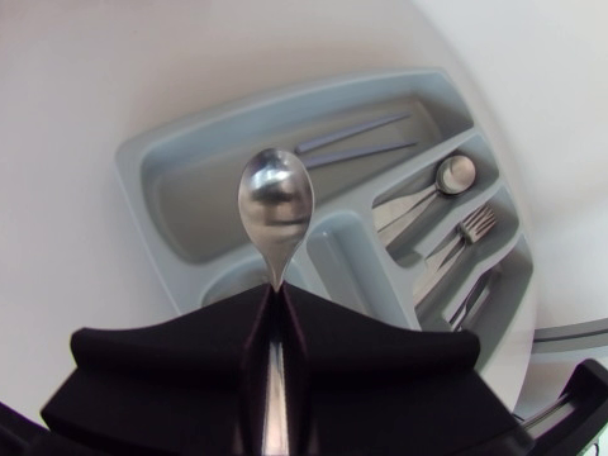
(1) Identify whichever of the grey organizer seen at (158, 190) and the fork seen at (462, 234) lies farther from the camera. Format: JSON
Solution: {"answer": "fork"}
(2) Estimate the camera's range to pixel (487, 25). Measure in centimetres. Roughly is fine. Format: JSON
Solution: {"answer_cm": 40}
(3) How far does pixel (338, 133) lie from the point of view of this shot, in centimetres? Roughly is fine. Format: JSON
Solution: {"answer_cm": 25}
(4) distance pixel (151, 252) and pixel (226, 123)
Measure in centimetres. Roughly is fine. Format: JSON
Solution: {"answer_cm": 9}
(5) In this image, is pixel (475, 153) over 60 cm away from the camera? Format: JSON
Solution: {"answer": false}
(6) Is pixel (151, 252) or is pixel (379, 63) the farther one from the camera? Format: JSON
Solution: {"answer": "pixel (379, 63)"}
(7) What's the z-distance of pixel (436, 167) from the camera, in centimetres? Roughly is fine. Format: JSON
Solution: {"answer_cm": 30}
